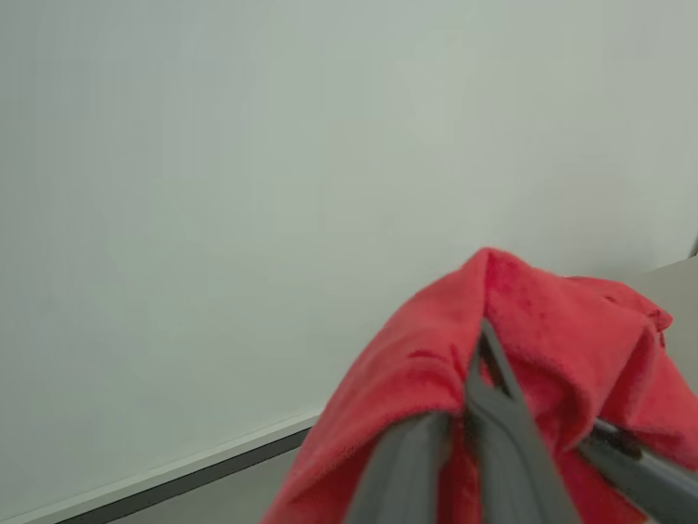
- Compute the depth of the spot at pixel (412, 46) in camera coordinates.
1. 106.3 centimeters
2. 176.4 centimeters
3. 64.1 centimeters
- 3. 64.1 centimeters
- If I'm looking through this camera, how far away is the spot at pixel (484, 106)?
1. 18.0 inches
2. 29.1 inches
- 2. 29.1 inches
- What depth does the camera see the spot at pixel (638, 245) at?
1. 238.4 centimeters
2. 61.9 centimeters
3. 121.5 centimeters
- 3. 121.5 centimeters
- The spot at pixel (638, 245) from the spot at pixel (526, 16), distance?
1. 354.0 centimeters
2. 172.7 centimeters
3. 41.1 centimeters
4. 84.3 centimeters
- 4. 84.3 centimeters
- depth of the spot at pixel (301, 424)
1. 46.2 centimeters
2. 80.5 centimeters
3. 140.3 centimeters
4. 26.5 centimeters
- 2. 80.5 centimeters
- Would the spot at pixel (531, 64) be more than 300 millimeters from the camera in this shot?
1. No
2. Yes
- 2. Yes
